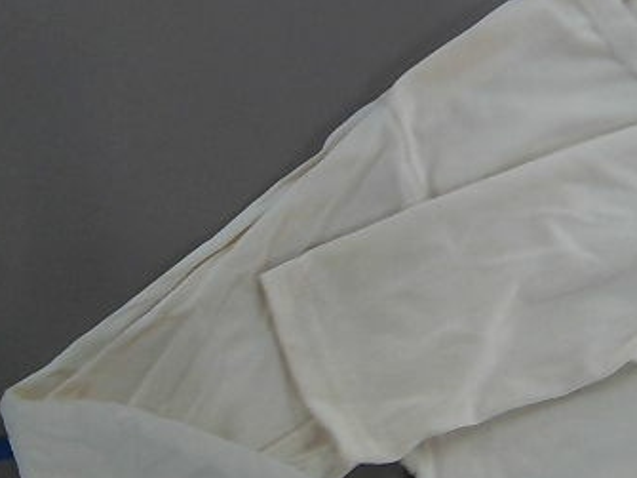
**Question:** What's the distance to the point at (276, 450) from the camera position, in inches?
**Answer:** 15.9 in

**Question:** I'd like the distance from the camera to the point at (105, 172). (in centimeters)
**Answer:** 43.1 cm

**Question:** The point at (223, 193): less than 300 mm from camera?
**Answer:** No

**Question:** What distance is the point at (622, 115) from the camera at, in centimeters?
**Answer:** 42.1 cm

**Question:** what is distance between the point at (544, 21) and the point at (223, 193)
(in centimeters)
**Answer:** 18.0 cm

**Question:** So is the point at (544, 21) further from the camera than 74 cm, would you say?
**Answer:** No

